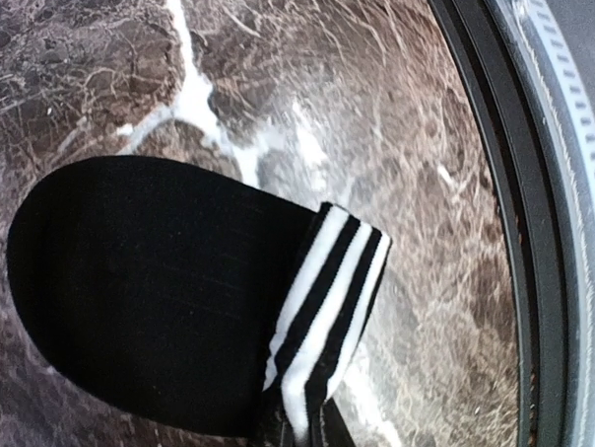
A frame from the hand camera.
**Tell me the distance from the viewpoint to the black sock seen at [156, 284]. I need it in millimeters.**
88 mm.

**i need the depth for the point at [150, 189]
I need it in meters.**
0.091 m.

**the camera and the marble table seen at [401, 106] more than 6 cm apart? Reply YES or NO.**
YES.

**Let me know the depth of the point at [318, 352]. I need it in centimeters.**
7.8 cm.

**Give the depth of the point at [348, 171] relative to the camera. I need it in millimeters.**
110 mm.

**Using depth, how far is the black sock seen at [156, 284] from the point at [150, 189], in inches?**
1.1 in.

